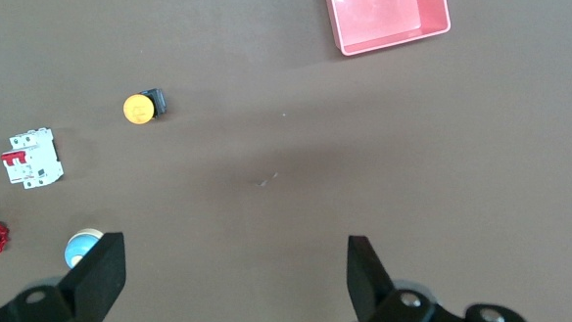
depth to the yellow button - 49.3 centimetres
L/R of the yellow button w.r.t. gripper - left
Cam-frame TCP up/down to face the yellow button - up
